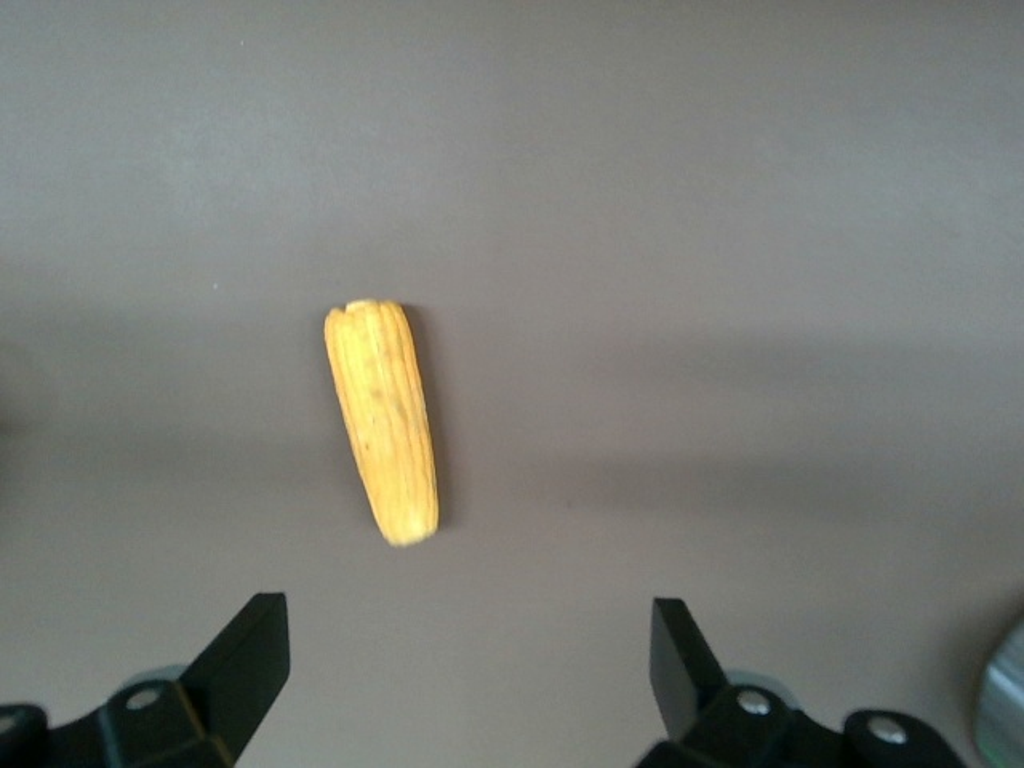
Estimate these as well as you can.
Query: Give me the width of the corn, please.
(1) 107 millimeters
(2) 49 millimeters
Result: (2) 49 millimeters
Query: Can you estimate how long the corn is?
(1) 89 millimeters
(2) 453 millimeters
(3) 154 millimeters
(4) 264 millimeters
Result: (3) 154 millimeters
